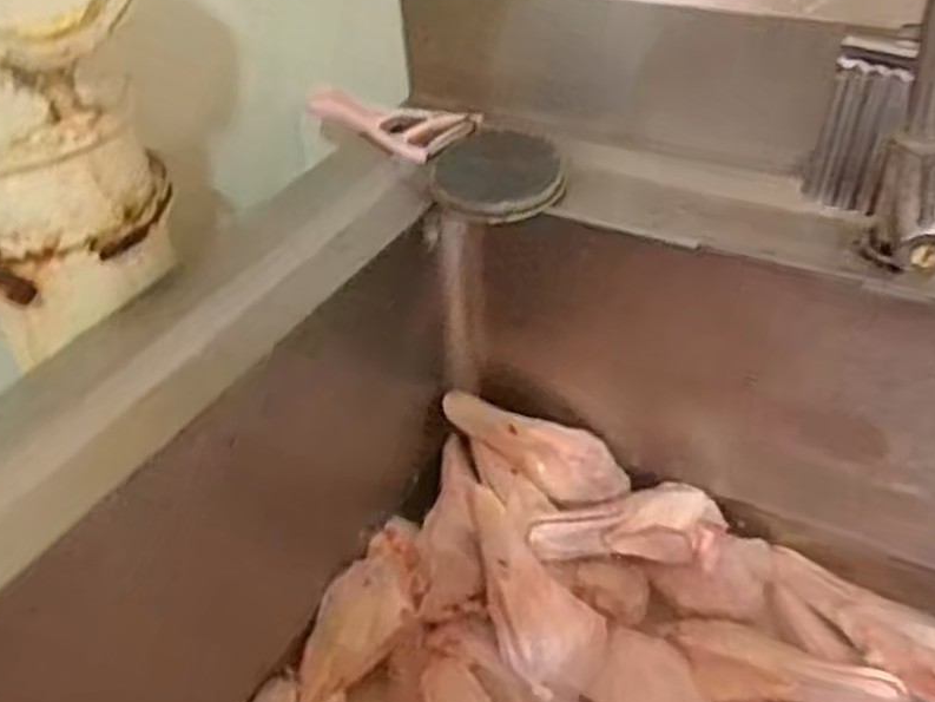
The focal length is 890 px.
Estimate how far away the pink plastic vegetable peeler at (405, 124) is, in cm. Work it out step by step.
Endpoints: (308, 102), (474, 131)
Physical size: about 11.6 cm
Apparent size = sqrt((474 - 308)^2 + (131 - 102)^2) = 169 px
Distance = focal length * physical size / apparent size = 890 * 11.6 / 169 = 61.1 cm
